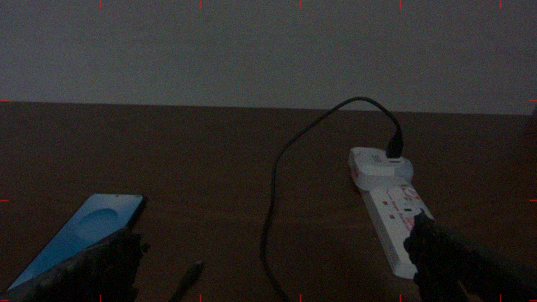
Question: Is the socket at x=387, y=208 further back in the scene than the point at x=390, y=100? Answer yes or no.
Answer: no

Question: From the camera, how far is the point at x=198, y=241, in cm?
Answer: The camera's distance to the point at x=198, y=241 comes out to 29.5cm.

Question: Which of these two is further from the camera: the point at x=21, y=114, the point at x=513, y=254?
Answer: Of the point at x=21, y=114 and the point at x=513, y=254, the one sitting further away is the point at x=21, y=114.

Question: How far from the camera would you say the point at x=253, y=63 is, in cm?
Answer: The scene depth at the point at x=253, y=63 is 56.8cm.

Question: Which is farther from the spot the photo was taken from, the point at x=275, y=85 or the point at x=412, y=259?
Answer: In terms of distance to the camera, between the point at x=275, y=85 and the point at x=412, y=259 the larger belongs to the point at x=275, y=85.

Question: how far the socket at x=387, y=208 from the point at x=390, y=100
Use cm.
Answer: The actual distance between the socket at x=387, y=208 and the point at x=390, y=100 is close to 36.8cm.

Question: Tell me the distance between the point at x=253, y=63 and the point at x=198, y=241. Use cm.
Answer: Taking depth into account, the point at x=253, y=63 and the point at x=198, y=241 are 39.2cm apart.

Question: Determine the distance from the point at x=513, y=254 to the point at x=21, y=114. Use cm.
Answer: Straight-line distance, the point at x=513, y=254 to the point at x=21, y=114: 85.4cm.

